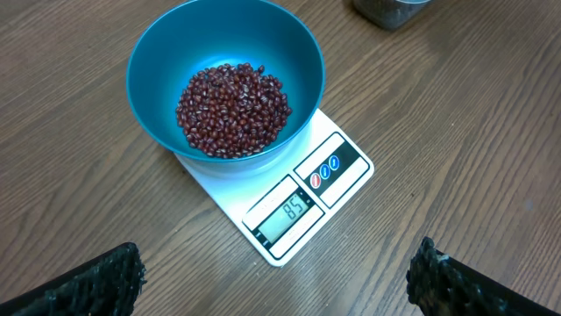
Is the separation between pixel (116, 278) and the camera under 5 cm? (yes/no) no
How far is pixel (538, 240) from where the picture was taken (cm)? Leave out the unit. 30.4
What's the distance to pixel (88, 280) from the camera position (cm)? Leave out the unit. 7.1
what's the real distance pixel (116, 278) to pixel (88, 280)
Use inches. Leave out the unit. 0.5
